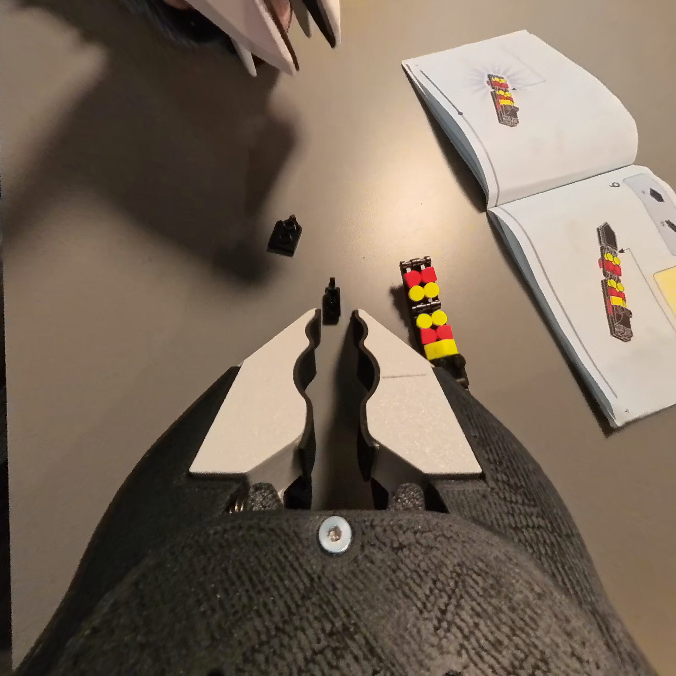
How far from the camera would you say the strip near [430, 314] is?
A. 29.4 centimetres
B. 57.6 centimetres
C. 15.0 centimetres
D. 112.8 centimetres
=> C
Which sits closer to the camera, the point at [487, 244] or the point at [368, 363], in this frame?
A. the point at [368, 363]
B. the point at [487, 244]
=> A
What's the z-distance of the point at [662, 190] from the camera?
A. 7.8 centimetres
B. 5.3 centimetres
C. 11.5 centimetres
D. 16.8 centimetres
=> D
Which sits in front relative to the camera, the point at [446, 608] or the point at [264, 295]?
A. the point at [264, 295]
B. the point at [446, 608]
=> B
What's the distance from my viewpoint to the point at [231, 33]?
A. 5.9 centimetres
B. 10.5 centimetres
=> B
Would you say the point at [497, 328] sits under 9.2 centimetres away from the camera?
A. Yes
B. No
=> B
